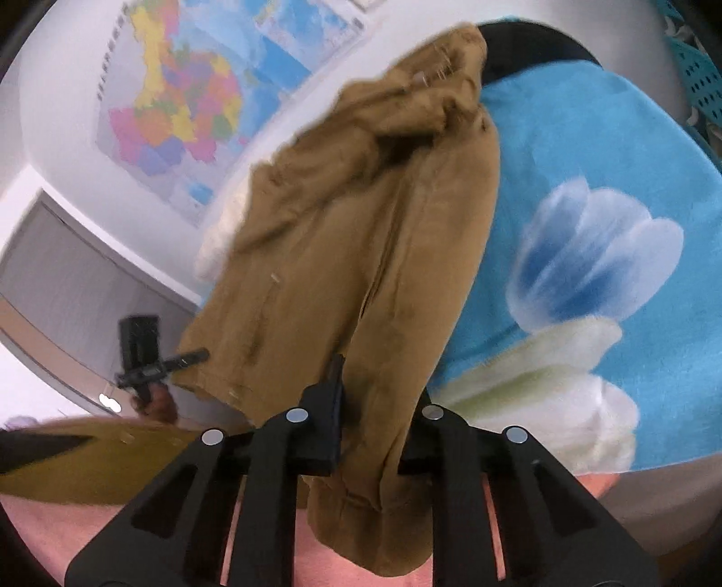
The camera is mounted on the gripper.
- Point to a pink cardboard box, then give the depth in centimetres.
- I can't tell, because I don't see any pink cardboard box.
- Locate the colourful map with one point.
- (x=181, y=100)
